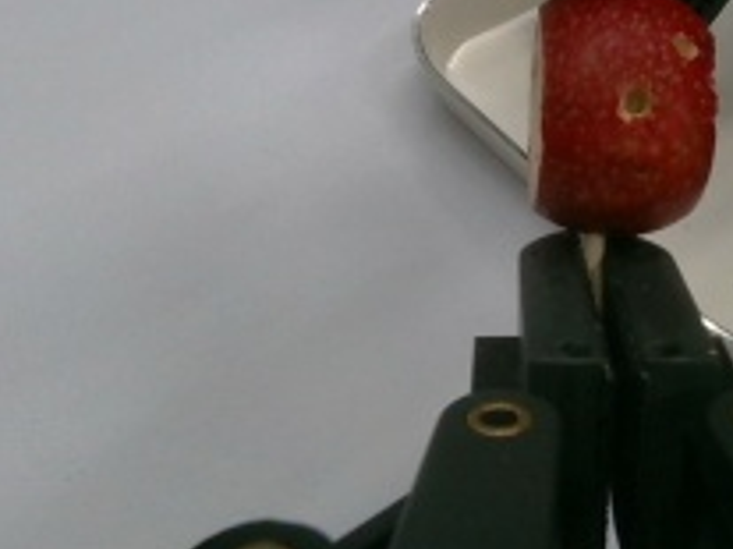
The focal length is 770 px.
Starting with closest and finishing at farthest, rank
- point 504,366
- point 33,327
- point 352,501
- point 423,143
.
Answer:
point 504,366 → point 352,501 → point 33,327 → point 423,143

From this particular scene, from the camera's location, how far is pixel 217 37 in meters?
0.24

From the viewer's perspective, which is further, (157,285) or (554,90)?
(157,285)

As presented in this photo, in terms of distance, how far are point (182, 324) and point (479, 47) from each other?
0.12 metres

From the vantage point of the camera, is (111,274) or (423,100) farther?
(423,100)

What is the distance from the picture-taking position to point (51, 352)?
7.28 inches

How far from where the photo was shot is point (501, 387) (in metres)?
0.08

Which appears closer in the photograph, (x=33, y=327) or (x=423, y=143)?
(x=33, y=327)

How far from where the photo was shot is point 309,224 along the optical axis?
200 mm

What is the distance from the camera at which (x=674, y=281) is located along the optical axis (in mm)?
87

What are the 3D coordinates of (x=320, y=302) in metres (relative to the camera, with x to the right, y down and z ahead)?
(-0.010, 0.007, 0.187)

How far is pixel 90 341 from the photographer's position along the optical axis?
7.31 inches

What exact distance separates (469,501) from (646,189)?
0.149 ft

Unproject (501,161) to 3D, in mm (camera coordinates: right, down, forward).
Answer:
(37, -31, 207)

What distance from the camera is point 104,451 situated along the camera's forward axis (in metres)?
0.17

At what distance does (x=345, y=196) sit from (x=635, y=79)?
0.13 metres

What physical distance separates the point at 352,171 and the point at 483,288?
5.0 cm

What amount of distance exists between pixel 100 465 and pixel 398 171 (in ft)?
0.32

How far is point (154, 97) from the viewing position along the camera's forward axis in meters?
0.23

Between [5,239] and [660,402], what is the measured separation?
175 mm

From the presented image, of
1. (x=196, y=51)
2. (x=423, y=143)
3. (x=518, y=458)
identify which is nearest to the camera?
(x=518, y=458)

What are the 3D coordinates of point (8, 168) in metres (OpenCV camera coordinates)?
(-0.090, -0.028, 0.217)

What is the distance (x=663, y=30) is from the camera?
3.28 inches
